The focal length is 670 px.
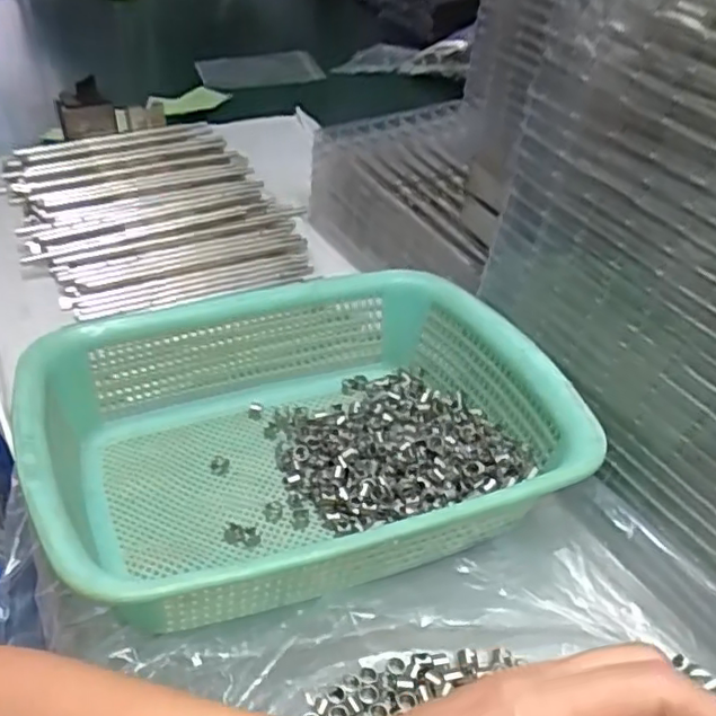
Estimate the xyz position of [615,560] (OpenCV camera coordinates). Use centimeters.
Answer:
(14.6, 11.9, 38.7)

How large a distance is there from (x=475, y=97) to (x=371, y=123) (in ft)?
0.392

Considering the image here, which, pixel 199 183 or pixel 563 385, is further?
pixel 199 183

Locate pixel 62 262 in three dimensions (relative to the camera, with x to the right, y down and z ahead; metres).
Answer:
(-0.269, -0.081, 0.615)

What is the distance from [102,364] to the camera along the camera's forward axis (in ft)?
1.430

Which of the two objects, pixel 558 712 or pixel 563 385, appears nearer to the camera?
pixel 558 712

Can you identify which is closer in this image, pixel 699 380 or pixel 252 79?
pixel 699 380

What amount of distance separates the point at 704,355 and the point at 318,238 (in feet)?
1.386

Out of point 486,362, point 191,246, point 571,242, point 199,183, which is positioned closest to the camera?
point 571,242

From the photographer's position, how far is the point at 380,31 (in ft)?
4.220

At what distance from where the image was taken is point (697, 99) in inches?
13.05

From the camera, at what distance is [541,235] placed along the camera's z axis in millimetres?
423

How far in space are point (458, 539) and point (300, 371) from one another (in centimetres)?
18.7

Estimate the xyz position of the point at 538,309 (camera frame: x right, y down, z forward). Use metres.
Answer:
(0.106, -0.023, 0.435)

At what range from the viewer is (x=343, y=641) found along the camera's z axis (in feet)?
1.086

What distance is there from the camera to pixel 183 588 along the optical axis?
26.9 cm

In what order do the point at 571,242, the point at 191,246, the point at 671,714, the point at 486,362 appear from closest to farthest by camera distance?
the point at 671,714 → the point at 571,242 → the point at 486,362 → the point at 191,246

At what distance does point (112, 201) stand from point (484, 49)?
0.380m

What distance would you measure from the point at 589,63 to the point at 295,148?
0.631 meters

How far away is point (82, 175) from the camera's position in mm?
724

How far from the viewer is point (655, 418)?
0.366 meters

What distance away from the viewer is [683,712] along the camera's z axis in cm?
18.1

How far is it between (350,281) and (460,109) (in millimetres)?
338
